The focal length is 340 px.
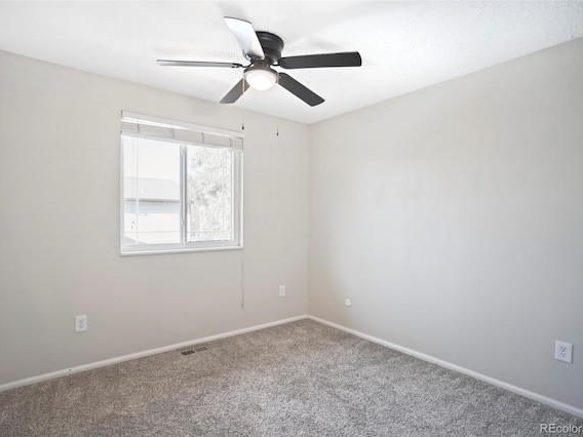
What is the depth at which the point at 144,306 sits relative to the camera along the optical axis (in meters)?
2.92

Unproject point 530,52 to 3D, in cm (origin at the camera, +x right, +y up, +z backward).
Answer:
(164, 114, -240)

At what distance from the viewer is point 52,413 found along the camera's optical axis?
2.04 metres

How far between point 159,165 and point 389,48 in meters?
2.15

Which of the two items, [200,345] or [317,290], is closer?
[200,345]

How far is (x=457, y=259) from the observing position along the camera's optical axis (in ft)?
9.17

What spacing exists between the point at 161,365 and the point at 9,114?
2.19m

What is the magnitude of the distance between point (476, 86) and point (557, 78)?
1.65 ft

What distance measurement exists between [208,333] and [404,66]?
2.94 m

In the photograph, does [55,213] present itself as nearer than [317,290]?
Yes

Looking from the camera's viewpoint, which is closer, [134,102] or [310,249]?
[134,102]

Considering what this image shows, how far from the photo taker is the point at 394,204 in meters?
3.26

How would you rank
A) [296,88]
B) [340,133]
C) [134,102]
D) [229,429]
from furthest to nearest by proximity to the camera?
[340,133]
[134,102]
[296,88]
[229,429]

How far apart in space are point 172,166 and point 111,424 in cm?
211

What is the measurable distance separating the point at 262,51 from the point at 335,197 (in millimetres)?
2135

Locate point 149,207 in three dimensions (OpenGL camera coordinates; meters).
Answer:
(-1.30, 0.10, -3.05)

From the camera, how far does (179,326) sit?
3130 millimetres

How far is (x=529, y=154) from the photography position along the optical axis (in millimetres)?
2418

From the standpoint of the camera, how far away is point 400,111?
319 cm

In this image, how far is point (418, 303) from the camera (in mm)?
3062

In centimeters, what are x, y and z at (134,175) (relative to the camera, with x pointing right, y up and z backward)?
(-139, 38, -296)

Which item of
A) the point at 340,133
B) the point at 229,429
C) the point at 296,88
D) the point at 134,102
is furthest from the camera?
the point at 340,133

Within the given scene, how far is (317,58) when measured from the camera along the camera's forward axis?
195cm
